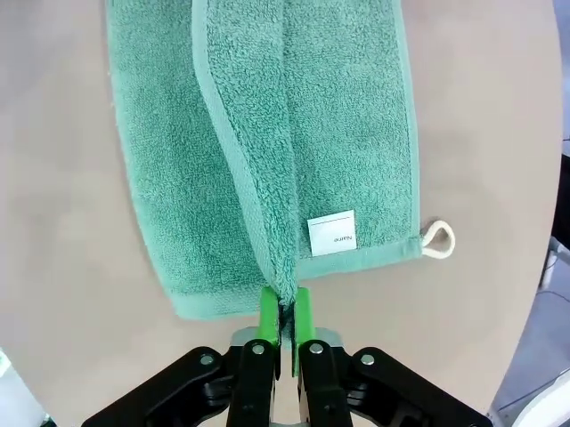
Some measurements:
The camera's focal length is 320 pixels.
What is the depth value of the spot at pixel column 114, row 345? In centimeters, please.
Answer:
The z-distance from the camera to the spot at pixel column 114, row 345 is 24 centimeters.
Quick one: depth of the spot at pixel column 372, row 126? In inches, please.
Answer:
Measured from the camera, the spot at pixel column 372, row 126 is 8 inches away.
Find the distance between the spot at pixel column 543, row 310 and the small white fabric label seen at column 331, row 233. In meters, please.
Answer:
A straight line from the spot at pixel column 543, row 310 to the small white fabric label seen at column 331, row 233 would be 2.01 meters long.
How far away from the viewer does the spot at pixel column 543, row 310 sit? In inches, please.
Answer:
Seen from the camera, the spot at pixel column 543, row 310 lies at a depth of 56 inches.
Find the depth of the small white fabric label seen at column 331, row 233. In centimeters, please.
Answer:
The z-distance from the camera to the small white fabric label seen at column 331, row 233 is 22 centimeters.
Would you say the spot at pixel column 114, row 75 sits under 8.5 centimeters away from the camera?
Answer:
no
